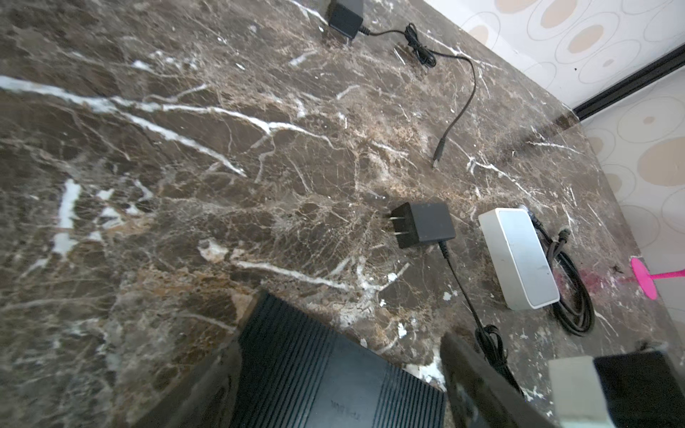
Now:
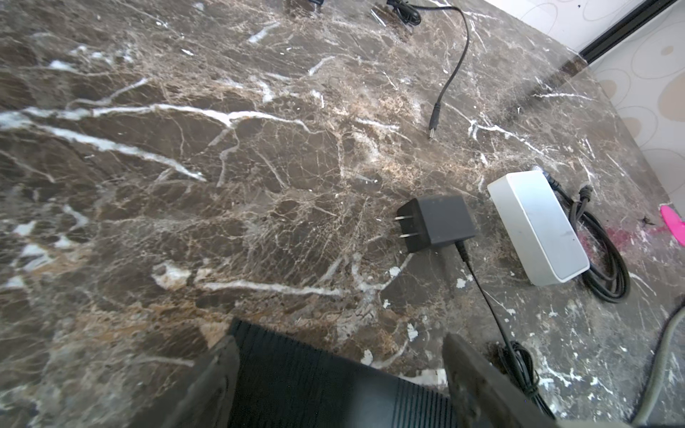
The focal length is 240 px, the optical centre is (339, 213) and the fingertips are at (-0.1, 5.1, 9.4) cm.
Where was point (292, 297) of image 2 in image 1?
[306, 284]
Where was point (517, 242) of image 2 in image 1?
[499, 268]
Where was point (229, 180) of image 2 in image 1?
[264, 179]
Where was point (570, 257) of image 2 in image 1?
[543, 288]
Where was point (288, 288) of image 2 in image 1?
[304, 276]
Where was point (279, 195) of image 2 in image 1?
[303, 197]
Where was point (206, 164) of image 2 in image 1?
[247, 163]
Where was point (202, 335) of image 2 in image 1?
[233, 303]
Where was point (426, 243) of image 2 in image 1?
[415, 241]
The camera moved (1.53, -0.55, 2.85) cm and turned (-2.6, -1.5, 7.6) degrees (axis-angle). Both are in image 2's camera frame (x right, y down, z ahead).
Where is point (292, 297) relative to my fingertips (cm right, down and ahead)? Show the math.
Match in image 1: (306, 284)
Lens distortion: small
Corrected for the turn = (306, 284) rotated by (2.6, 1.5, -7.6) degrees = (322, 275)
Parallax in x = 322 - 292 = 30 px
Pixels from centre = 322 - 339 = -17 px
Depth = (focal length * move right - pixels from centre * move ahead) / parallax = (240 * 1.53 - (-17) * 2.85) / 30 = (367.2 - (-48.45)) / 30 = 415.65 / 30 = 13.9 cm
Right of the camera ~ -2.7 cm
Down from the camera ~ 4.6 cm
Offset = (right, down, depth) - fingertips = (-2.7, 4.6, 13.9) - (-0.1, 5.1, 9.4) = (-2.6, -0.5, 4.5) cm
Would closing now pinch that exact spot? no
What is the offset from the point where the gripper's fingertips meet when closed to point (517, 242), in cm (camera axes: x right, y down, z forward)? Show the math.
Match in image 1: (499, 268)
Lens distortion: small
Corrected for the turn = (499, 268) rotated by (2.6, 1.5, -7.6) degrees = (512, 235)
Parallax in y = 235 - 242 = -7 px, too small to triangulate
Estimated depth ~ 23.5 cm
Right of the camera ~ 17.5 cm
Down from the camera ~ 2.6 cm
Offset = (right, down, depth) - fingertips = (17.5, 2.6, 23.5) - (-0.1, 5.1, 9.4) = (17.6, -2.5, 14.1) cm
Would closing now pinch that exact spot? no
